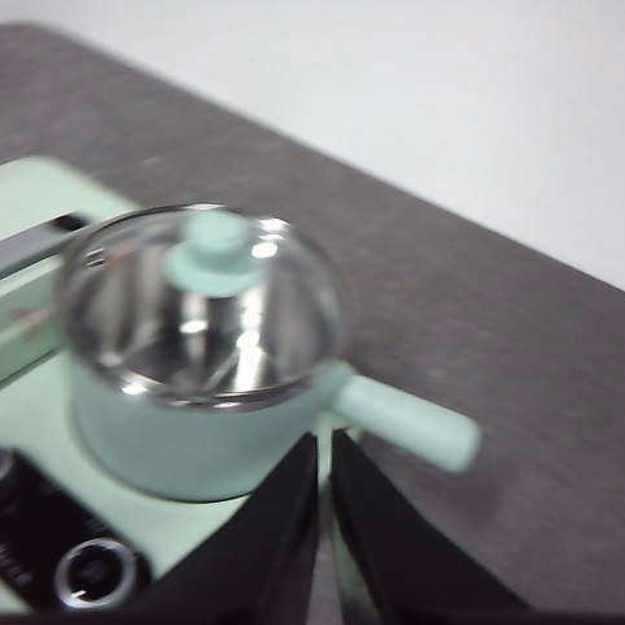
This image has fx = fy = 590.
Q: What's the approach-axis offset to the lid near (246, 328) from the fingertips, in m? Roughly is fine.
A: 0.23
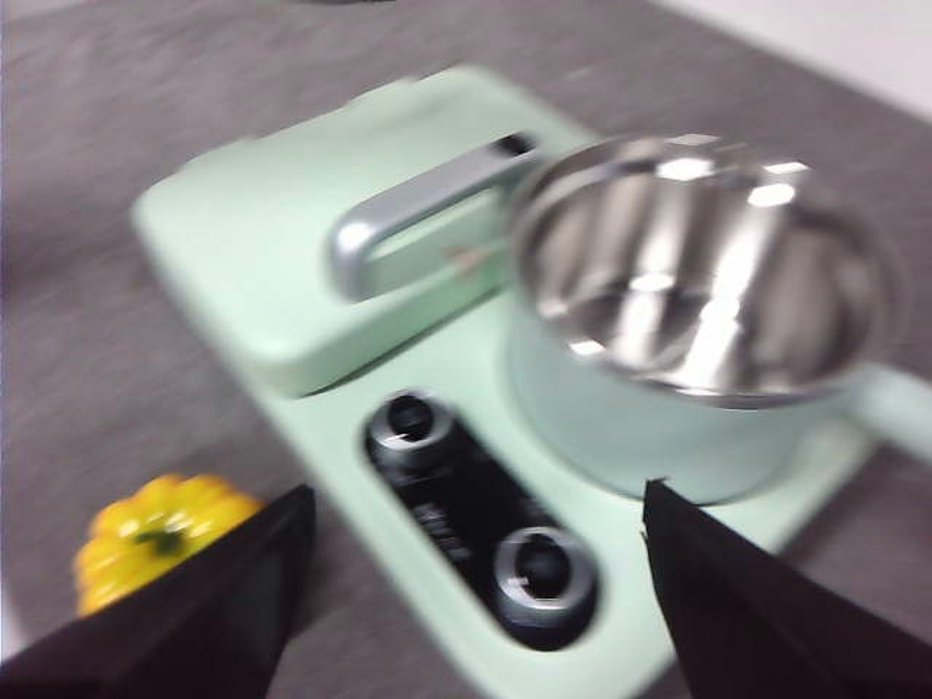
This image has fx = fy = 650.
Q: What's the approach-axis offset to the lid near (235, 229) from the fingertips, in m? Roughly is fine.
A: 0.25
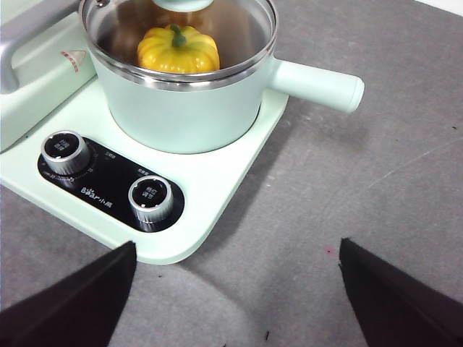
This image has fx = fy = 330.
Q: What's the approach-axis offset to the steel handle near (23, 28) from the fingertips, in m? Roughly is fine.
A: 0.18
